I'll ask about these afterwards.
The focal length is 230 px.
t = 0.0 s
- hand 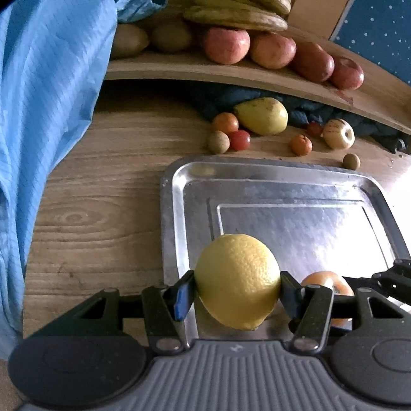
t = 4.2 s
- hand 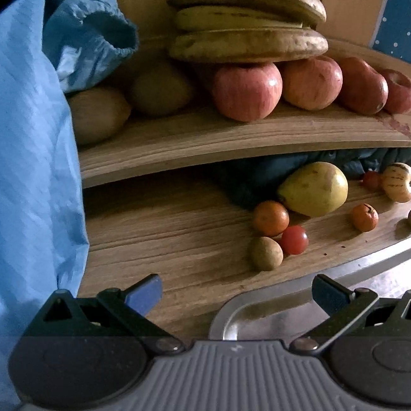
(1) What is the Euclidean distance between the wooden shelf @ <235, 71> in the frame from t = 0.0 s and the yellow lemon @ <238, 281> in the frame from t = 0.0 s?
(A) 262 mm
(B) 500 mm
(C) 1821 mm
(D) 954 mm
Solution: (A)
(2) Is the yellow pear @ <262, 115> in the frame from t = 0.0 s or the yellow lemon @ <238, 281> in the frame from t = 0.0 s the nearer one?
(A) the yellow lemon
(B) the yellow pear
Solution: (A)
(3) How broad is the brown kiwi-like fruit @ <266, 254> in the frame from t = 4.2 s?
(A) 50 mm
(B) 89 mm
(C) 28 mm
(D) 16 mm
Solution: (C)
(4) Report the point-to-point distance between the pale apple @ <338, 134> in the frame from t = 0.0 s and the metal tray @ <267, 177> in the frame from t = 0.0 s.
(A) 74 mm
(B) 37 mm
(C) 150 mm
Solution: (C)
